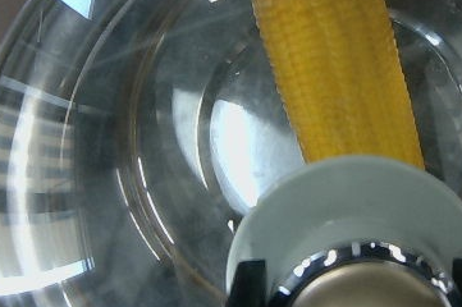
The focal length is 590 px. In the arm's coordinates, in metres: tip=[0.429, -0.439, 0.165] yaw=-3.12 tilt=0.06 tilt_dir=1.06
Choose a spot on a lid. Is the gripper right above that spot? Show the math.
Lid: at (129, 136)
Where the gripper would land: (358, 291)
Offset right in the image ≈ -0.090 m
Offset up in the image ≈ 0.024 m
Image right, in the arm's axes = (cos(yaw), sin(yaw)) = (cos(-3.12), sin(-3.12)) = (-1.000, -0.022)
Image up, in the arm's axes = (-sin(yaw), cos(yaw)) = (0.022, -1.000)
Move = offset right × image right + offset up × image up = -0.090 × (-1.000, -0.022) + 0.024 × (0.022, -1.000) = (0.091, -0.022) m
New position = tip + move = (0.429, -0.439) + (0.091, -0.022) = (0.520, -0.461) m
Length of the move = √(0.091² + (-0.022)²) = 0.094 m
Lined up (within 0.02 m)? 0.094 ≥ 0.02, so no
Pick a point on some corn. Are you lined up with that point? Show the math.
Corn: at (324, 22)
Where the gripper would land: (358, 291)
Offset right in the image ≈ -0.010 m
Offset up in the image ≈ 0.069 m
Image right, in the arm's axes = (cos(yaw), sin(yaw)) = (cos(-3.12), sin(-3.12)) = (-1.000, -0.022)
Image up, in the arm's axes = (-sin(yaw), cos(yaw)) = (0.022, -1.000)
Move = offset right × image right + offset up × image up = -0.010 × (-1.000, -0.022) + 0.069 × (0.022, -1.000) = (0.012, -0.069) m
New position = tip + move = (0.429, -0.439) + (0.012, -0.069) = (0.441, -0.508) m
Length of the move = √(0.012² + (-0.069)²) = 0.070 m
Lined up (within 0.02 m)? 0.070 ≥ 0.02, so no
